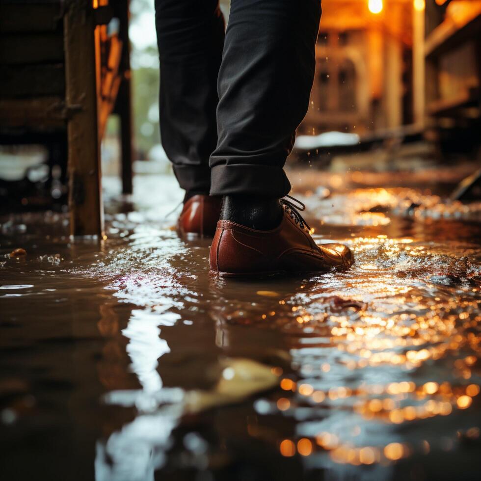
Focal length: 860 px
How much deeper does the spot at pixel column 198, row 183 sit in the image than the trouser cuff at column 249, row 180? 0.63 m.
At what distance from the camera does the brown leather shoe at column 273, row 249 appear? 1.60 m.
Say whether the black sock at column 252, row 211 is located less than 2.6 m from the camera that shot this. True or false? True.
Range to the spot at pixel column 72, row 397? 1.07 m.
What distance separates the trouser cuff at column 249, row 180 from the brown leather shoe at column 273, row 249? 0.14 m.
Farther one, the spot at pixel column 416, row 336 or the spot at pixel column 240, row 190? The spot at pixel column 240, row 190.
